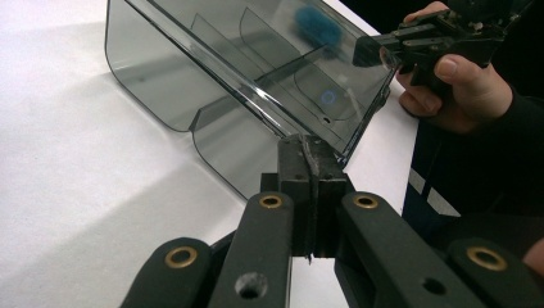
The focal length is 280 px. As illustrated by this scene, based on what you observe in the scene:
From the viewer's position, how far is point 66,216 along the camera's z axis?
94mm

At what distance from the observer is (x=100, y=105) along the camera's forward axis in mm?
127

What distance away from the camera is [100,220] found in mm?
99

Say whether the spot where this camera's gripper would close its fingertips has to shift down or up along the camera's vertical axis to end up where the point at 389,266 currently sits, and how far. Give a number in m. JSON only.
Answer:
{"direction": "down", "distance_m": 0.018}

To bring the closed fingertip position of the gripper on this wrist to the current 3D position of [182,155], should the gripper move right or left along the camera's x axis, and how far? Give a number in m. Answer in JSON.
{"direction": "left", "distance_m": 0.052}

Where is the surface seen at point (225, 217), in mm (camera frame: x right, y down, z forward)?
(-21, 28, 124)

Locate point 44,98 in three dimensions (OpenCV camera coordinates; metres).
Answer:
(-0.096, -0.024, 0.116)

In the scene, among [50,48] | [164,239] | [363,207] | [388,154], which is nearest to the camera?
[363,207]

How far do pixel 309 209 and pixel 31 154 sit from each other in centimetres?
10.2

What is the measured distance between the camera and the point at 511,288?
48mm

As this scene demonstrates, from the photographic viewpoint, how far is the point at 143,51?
120 millimetres

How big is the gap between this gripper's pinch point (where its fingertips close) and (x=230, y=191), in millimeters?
40

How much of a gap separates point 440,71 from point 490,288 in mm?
244

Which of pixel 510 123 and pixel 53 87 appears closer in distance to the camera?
pixel 53 87

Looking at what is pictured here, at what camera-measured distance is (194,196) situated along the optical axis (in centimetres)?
12.3

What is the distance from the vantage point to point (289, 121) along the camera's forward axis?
0.330 feet

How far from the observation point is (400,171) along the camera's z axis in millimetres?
228

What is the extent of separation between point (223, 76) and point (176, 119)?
0.04 m

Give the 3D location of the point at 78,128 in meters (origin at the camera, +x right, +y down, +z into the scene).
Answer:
(-0.081, -0.011, 0.115)

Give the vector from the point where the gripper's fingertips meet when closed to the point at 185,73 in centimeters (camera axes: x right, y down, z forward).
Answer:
(-4.6, -3.5, 0.3)

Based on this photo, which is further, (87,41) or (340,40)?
(340,40)

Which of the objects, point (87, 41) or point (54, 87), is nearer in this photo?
point (54, 87)

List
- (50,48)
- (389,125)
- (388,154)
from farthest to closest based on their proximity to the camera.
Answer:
(389,125) → (388,154) → (50,48)

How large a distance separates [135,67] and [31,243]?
0.08 m

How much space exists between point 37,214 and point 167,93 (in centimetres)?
6.7

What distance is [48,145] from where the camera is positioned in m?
0.10

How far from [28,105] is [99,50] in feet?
0.17
